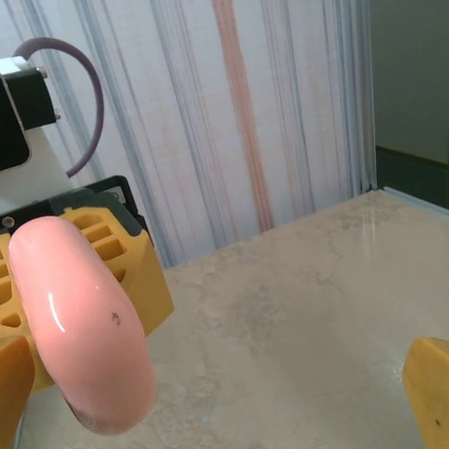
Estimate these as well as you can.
Input: What left-right shift would put the TCP in line with the case at pixel 82,328?
[A] right by 3.0cm
[B] left by 3.0cm
Output: [B]
Input: Point the gripper at the case at pixel 82,328: going by the camera picture, up or down?
[A] up
[B] down
Output: [A]
